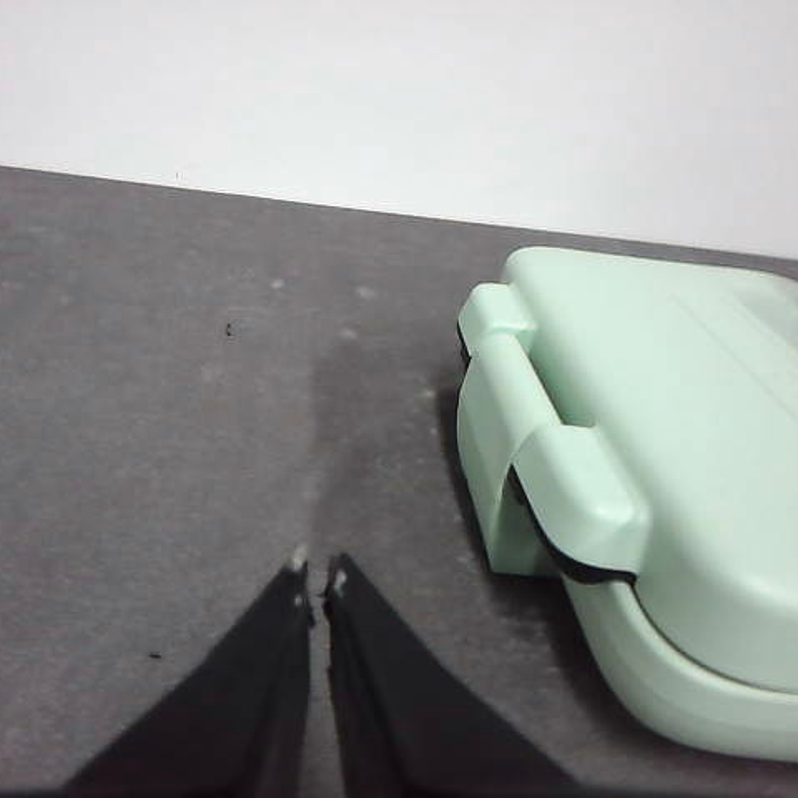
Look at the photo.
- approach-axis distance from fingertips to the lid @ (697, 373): 16.8cm.
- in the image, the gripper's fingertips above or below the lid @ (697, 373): Below.
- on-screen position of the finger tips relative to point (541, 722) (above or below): Above.
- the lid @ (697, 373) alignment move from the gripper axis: Right by 14.2cm, down by 2.0cm.
